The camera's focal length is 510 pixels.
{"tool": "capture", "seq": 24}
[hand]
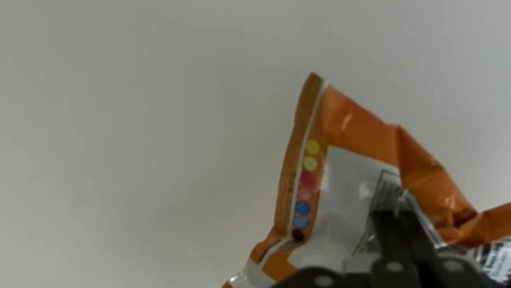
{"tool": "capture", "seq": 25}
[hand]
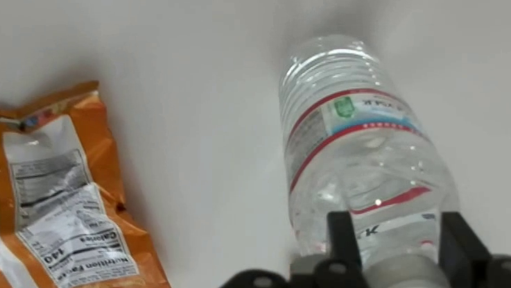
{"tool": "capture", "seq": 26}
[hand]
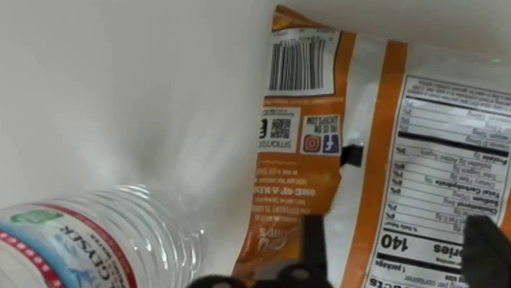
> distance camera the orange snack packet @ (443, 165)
19.3 cm
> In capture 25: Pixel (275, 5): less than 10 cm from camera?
no
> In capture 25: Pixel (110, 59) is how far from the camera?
32.3 cm
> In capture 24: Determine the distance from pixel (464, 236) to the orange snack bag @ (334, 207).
4.2 cm
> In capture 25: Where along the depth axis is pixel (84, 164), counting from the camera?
30.7 cm
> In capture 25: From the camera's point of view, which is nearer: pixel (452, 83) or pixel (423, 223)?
pixel (423, 223)
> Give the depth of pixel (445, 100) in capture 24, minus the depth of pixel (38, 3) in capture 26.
-5.0 cm
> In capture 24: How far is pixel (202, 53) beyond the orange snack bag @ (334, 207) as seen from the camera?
7.3 cm
